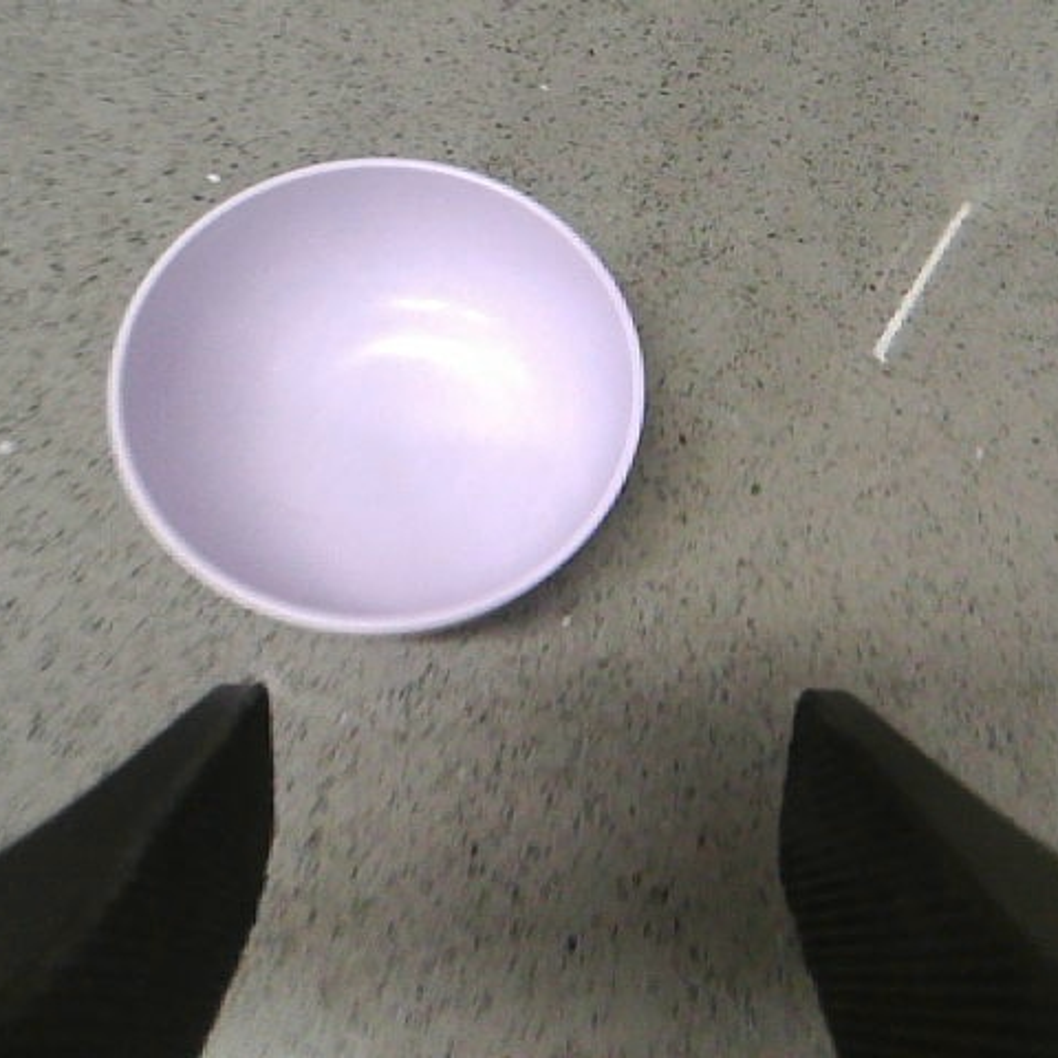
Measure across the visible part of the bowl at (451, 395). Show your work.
True span ~ 13.2 cm
Endpoints: (109, 395), (642, 395)
Span in pixels = 642 - 109 = 533 px
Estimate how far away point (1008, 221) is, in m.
0.387
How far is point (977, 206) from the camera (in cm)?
38.9
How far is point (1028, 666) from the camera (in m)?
0.320
